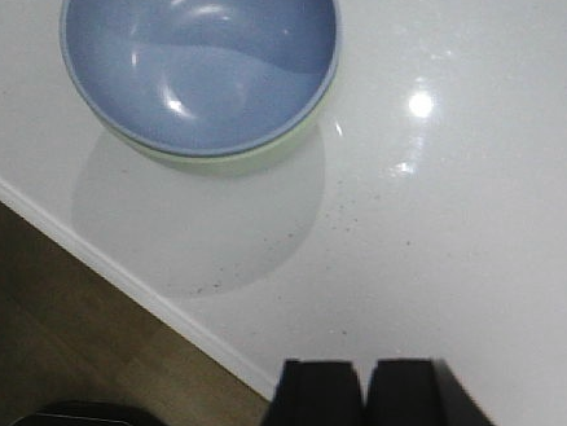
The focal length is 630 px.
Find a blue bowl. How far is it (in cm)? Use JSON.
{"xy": [200, 44], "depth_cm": 35.8}
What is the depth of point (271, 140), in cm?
29.5
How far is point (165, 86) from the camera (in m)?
0.35
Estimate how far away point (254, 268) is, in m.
0.34
